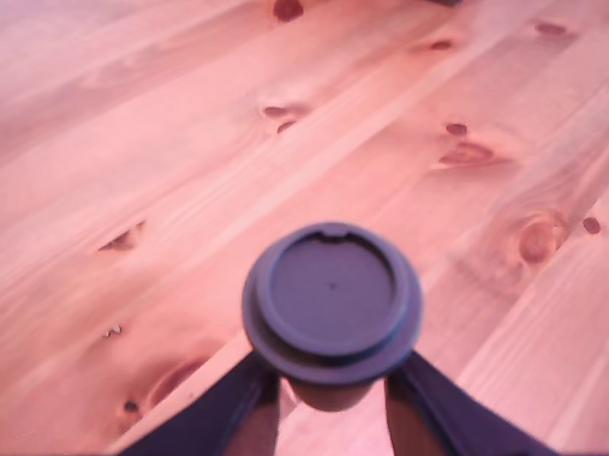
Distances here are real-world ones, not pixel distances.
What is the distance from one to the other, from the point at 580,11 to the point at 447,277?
0.356 m

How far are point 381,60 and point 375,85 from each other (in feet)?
0.118

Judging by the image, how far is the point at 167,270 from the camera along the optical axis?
0.286 metres

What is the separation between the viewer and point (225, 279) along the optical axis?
0.285 m

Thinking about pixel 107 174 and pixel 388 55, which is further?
pixel 388 55

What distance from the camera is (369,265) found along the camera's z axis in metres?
0.097

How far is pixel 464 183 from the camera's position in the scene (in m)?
0.345

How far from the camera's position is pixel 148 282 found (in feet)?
0.920

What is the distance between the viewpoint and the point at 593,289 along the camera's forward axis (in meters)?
0.296

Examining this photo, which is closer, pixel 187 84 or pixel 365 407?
pixel 365 407

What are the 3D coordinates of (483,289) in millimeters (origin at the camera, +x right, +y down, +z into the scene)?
(96, 33, 292)

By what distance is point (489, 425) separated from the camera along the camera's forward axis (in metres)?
0.084

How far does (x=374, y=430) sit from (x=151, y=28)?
13.92 inches

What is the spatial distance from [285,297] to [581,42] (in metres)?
0.477

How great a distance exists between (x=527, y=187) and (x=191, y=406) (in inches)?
12.00

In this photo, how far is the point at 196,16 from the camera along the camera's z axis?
0.453 m

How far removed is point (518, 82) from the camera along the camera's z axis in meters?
0.423

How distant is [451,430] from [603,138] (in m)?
0.367

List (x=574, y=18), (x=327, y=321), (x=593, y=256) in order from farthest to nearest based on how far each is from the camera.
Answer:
(x=574, y=18) > (x=593, y=256) > (x=327, y=321)

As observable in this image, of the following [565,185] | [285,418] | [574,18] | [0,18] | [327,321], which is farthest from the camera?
[574,18]

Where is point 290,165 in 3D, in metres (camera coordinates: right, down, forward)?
(-0.009, -0.040, 0.345)

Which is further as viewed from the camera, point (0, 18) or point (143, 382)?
point (0, 18)

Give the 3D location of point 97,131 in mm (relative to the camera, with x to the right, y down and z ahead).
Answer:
(-134, -63, 353)
